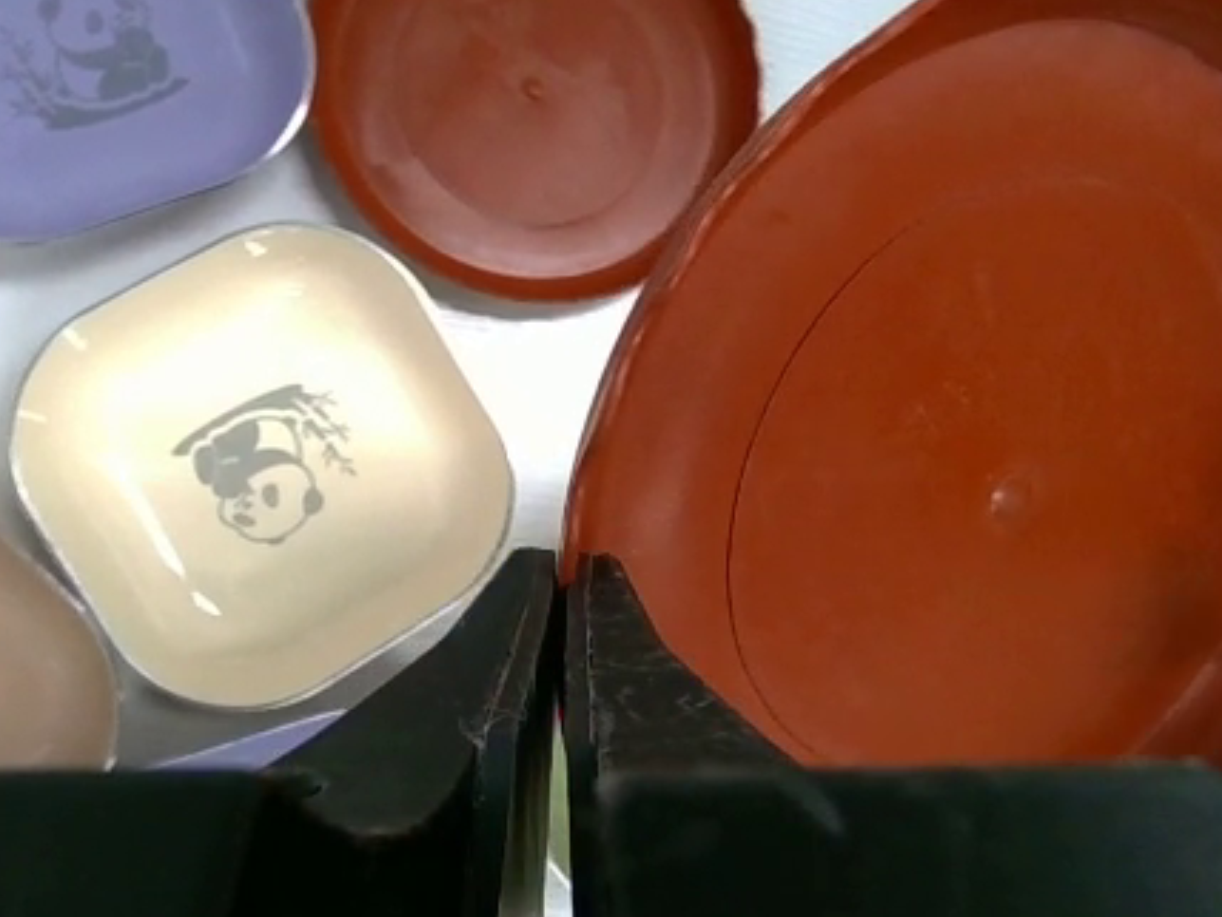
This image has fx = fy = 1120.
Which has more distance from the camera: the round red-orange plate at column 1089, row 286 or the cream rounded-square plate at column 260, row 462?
The cream rounded-square plate.
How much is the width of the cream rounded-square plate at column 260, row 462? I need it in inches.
Approx. 5.6 in.
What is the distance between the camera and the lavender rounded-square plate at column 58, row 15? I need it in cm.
Approx. 38.3 cm.
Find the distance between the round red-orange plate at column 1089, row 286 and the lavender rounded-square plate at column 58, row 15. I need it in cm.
Approx. 36.1 cm.
